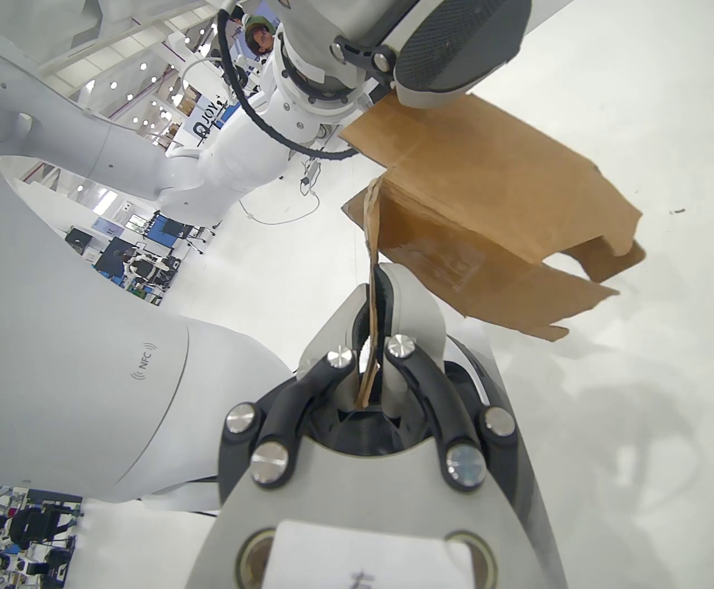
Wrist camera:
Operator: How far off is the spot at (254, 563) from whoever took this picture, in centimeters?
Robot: 4.5 cm
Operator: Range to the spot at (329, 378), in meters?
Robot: 0.079 m
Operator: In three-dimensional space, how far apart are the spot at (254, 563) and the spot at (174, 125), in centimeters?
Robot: 671.4 cm
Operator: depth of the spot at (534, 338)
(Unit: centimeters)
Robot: 26.5 cm
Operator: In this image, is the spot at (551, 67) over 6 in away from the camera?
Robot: yes
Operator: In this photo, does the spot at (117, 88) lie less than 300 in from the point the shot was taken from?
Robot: yes
